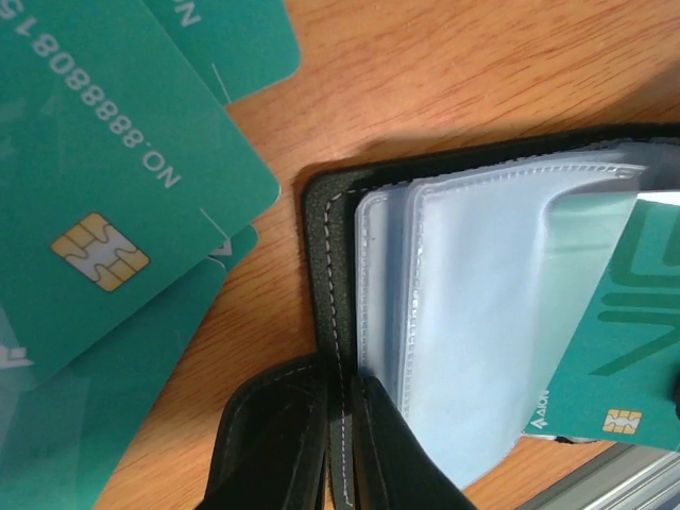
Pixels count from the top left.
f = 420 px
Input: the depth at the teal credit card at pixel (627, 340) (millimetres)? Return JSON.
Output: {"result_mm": 95}
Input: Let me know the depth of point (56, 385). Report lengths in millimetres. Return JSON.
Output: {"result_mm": 70}
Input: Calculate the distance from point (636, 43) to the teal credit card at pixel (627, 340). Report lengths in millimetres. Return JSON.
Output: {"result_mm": 64}
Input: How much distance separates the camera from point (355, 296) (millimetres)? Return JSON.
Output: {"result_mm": 82}
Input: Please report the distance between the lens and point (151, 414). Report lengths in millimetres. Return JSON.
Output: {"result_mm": 84}
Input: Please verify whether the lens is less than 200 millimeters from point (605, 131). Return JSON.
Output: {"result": true}
